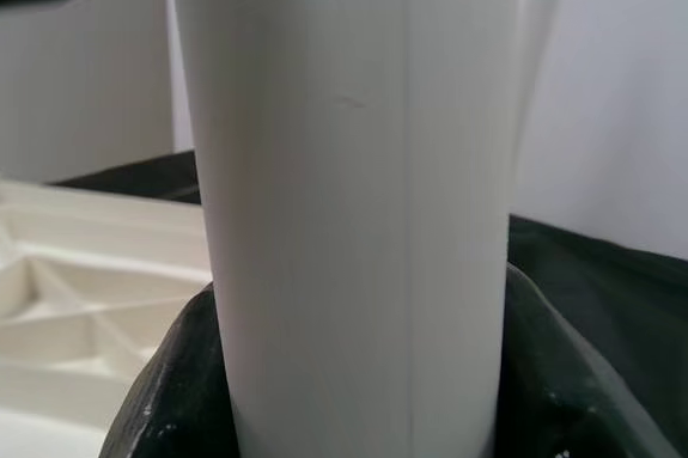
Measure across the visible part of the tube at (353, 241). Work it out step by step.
Actual size ≈ 3.8 cm
Edges: (208, 241), (506, 241)
Apparent size = 506 - 208 = 298 px
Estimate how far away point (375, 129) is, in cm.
5.2
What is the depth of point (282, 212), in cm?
5.4
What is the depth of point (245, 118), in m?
0.054
